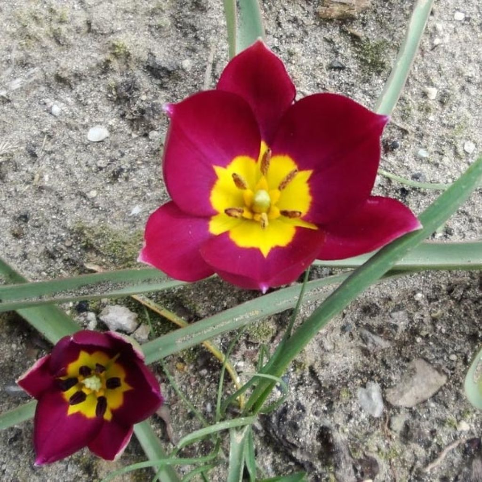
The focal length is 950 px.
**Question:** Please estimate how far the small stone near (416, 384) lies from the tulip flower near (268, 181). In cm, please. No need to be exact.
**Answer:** 7

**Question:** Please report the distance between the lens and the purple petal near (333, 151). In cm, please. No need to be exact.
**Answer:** 23

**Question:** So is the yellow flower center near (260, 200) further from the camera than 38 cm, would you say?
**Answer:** No

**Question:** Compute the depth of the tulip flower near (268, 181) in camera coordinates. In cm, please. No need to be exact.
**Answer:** 24

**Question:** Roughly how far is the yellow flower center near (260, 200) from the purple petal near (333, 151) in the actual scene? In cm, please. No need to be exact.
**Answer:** 2

